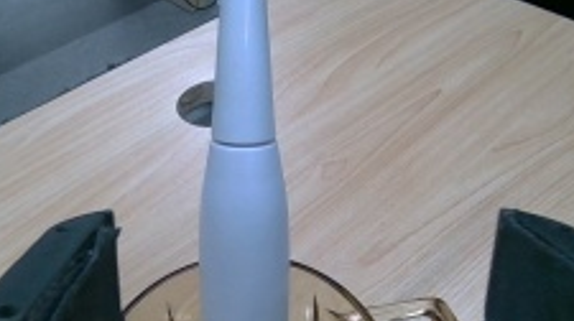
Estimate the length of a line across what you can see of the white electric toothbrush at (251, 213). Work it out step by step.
Real size: about 2.0 cm
Edge pixels: (202, 213), (287, 213)
Apparent size = 287 - 202 = 85 px
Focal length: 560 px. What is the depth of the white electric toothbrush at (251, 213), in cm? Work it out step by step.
Depth = focal length * real size / apparent size = 560 * 2.0 / 85 = 13.2 cm
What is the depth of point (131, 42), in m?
1.500
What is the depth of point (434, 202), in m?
0.299
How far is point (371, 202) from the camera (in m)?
0.302
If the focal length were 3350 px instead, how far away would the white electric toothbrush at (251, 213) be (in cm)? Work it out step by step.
Depth = focal length * real size / apparent size = 3350 * 2.0 / 85 = 78.8 cm
